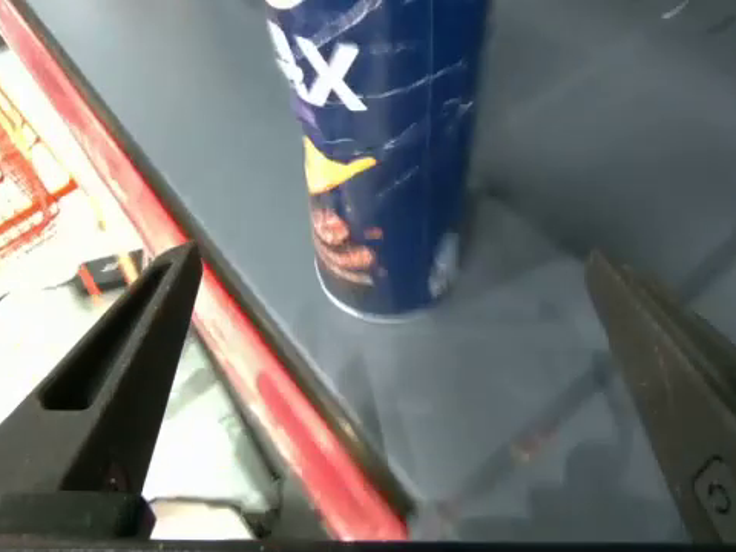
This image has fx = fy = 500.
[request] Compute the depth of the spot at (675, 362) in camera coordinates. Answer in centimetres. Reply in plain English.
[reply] The camera is separated from the spot at (675, 362) by 8.8 centimetres.
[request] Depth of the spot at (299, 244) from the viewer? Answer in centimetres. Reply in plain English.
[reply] The distance from the camera to the spot at (299, 244) is 25.1 centimetres.
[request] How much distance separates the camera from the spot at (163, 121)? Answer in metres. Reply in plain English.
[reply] The depth of the spot at (163, 121) is 0.312 metres.
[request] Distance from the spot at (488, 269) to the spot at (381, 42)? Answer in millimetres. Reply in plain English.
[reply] distance from the spot at (381, 42) to the spot at (488, 269) is roughly 139 millimetres
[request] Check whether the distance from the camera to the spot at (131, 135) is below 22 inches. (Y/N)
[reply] Y
